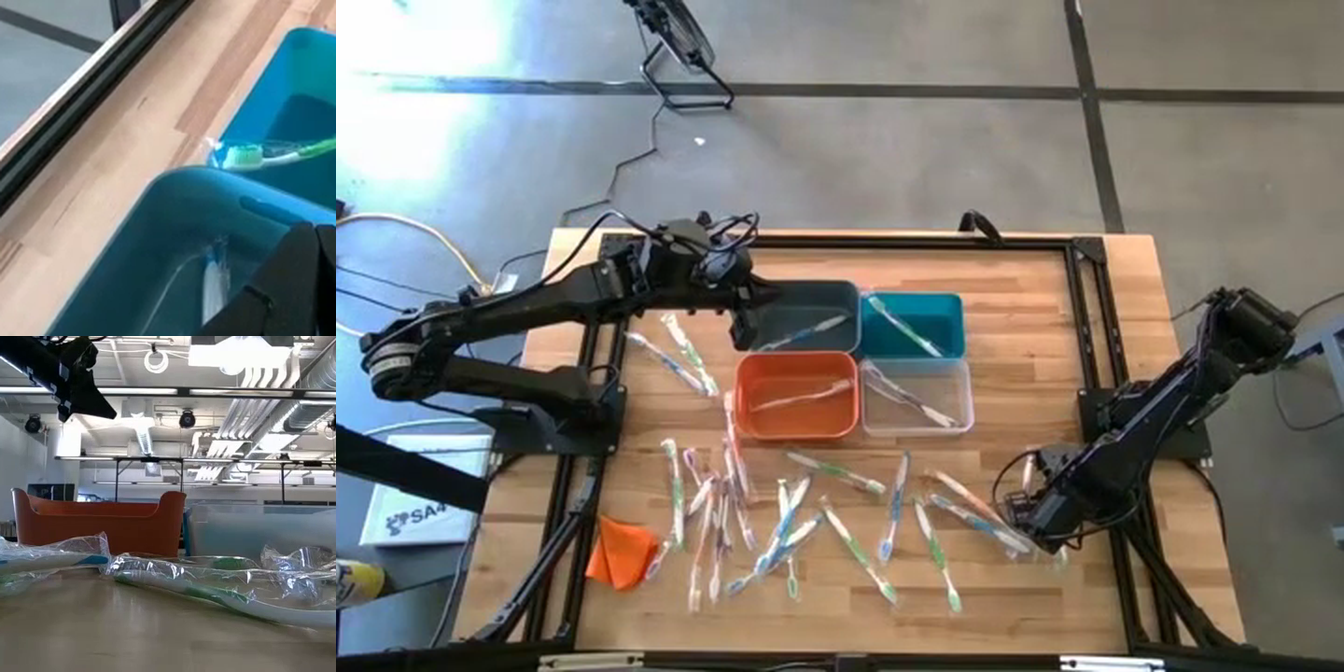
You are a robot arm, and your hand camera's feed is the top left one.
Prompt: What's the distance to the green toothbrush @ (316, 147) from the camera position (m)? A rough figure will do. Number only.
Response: 0.37

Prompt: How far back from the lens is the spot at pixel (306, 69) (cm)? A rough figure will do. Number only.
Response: 44

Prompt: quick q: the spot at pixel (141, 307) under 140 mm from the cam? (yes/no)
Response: No.

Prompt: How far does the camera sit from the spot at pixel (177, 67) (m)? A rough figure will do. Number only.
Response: 0.49

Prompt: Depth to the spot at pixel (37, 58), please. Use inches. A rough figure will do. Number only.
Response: 72

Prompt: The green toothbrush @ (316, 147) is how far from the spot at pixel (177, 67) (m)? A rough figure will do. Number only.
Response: 0.17

